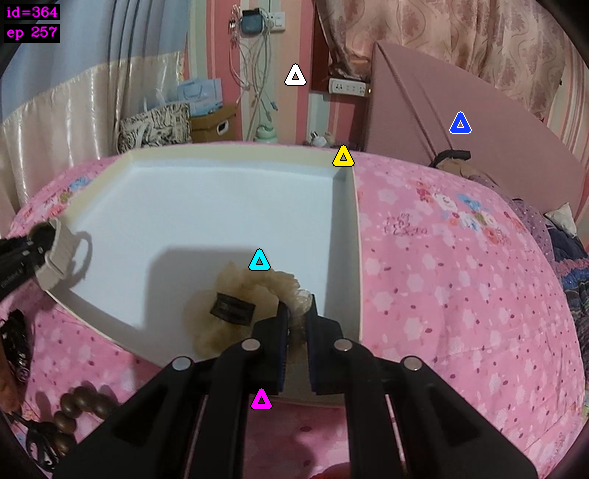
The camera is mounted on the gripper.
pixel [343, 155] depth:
24.6 centimetres
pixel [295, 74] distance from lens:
72.7 centimetres
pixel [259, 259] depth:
17.6 centimetres
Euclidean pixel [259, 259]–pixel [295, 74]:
88.0 centimetres
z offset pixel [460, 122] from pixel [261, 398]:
54.3 centimetres
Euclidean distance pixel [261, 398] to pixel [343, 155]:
24.7 centimetres
